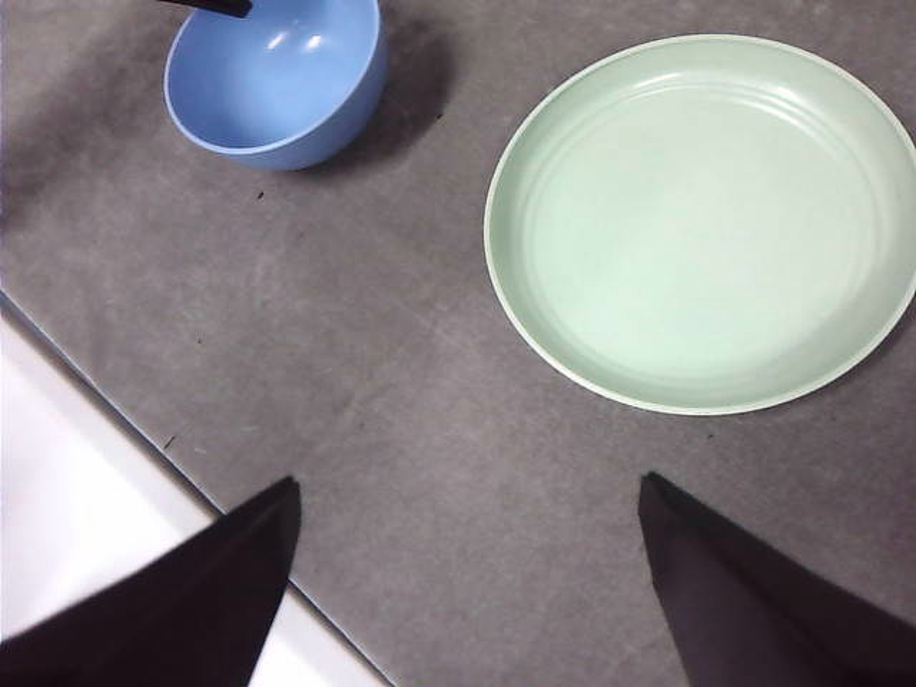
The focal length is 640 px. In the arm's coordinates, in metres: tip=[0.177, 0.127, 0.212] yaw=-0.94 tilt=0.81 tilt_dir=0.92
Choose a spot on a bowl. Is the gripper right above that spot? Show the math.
Bowl: at (272, 80)
Spot straight below the gripper: (585, 563)
Gap right in the image: about -0.181 m
Gap up in the image: about 0.300 m
Image right, in the arm's axes = (cos(yaw), sin(yaw)) = (cos(-0.94), sin(-0.94)) = (0.590, -0.808)
Image up, in the arm's axes = (-sin(yaw), cos(yaw)) = (0.808, 0.590)
Move = gap right * image right + gap up * image up = -0.181 * (0.590, -0.808) + 0.300 * (0.808, 0.590) = (0.136, 0.323) m
Goal = tip + move = (0.177, 0.127) + (0.136, 0.323) = (0.313, 0.450) m
Distance to move = sqrt(0.136^2 + 0.323^2) = 0.350 m
Lined up (within 0.02 m)? 0.350 >= 0.02, so no
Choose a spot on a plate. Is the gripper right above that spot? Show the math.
Plate: at (702, 213)
Spot straight below the gripper: (585, 563)
Gap right in the image: about 0.070 m
Gap up in the image: about 0.169 m
Image right, in the arm's axes = (cos(yaw), sin(yaw)) = (cos(-0.94), sin(-0.94)) = (0.590, -0.808)
Image up, in the arm's axes = (-sin(yaw), cos(yaw)) = (0.808, 0.590)
Move = gap right * image right + gap up * image up = 0.070 * (0.590, -0.808) + 0.169 * (0.808, 0.590) = (0.178, 0.043) m
Goal = tip + move = (0.177, 0.127) + (0.178, 0.043) = (0.355, 0.170) m
Distance to move = sqrt(0.178^2 + 0.043^2) = 0.183 m
Lined up (within 0.02 m)? 0.183 >= 0.02, so no
